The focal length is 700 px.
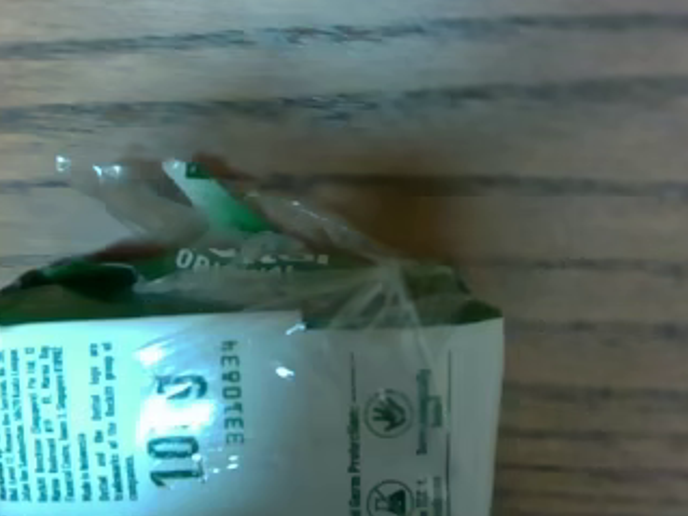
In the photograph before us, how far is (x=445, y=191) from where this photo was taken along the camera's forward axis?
0.09 metres

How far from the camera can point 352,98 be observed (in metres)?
0.09

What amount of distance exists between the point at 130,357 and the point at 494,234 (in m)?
0.05

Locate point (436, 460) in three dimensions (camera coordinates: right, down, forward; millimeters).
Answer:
(9, 19, 68)

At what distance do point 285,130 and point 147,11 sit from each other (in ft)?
0.08

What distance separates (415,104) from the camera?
9.2 cm

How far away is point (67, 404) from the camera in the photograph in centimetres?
6.2

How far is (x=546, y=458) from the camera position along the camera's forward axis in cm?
9.9

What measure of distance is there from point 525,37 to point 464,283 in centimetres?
3.1

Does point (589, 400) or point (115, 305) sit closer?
point (115, 305)

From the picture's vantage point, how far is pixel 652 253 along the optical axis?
9.6 centimetres

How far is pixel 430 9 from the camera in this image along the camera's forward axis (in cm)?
9.1

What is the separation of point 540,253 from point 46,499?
0.07m

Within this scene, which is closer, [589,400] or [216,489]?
[216,489]

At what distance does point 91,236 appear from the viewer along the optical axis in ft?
0.30

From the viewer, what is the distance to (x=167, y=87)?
0.293 ft

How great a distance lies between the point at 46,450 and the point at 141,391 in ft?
0.04

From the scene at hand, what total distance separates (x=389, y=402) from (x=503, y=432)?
0.04 meters

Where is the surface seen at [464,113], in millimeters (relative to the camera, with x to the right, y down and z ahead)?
(15, -18, 92)

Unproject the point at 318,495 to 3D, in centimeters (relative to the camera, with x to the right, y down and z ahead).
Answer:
(-0.2, 2.3, 6.6)
